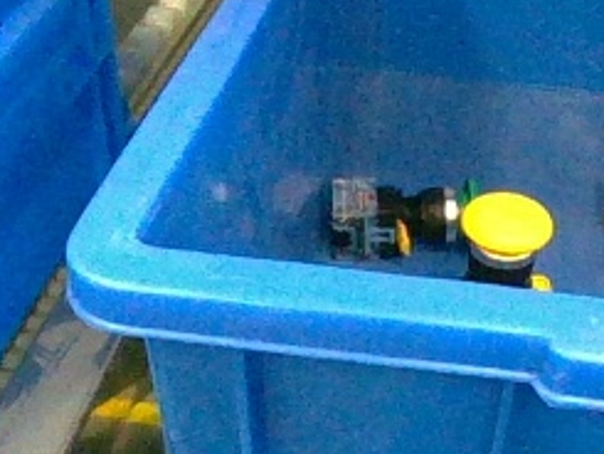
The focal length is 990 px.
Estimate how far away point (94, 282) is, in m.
0.223
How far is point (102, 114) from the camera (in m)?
0.493
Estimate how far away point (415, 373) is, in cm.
23.6
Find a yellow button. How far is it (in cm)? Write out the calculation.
Pixel: (504, 223)
Opposite edges: (464, 225), (553, 225)
Span in the image = 553 - 464 = 89 px
Real span ≈ 3.9 cm
Distance = focal length × real span / span in the image = 990 × 3.9 / 89 = 43.4 cm
